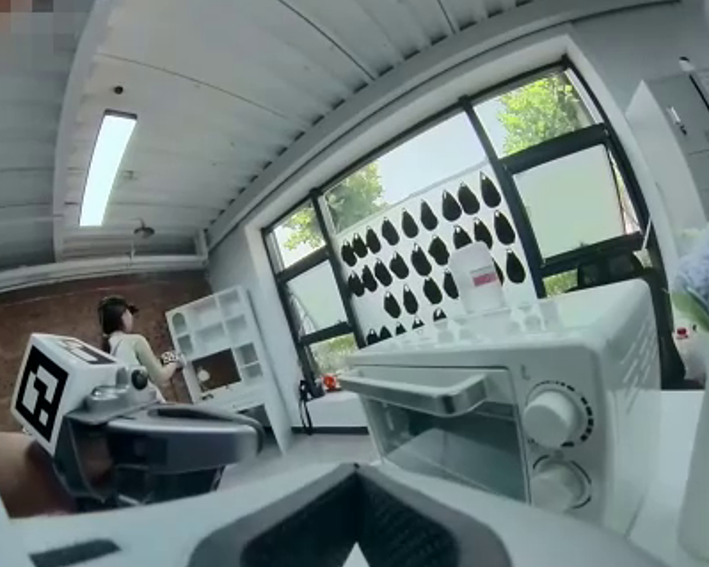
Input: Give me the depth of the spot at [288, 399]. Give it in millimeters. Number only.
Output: 3046
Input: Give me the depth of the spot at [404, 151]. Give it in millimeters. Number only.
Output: 2462
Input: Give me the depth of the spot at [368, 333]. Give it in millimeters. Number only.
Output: 2690
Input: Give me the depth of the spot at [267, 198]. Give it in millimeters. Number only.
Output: 3006
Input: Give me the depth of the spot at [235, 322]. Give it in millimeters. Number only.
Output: 3096
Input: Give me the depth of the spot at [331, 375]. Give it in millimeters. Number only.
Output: 3007
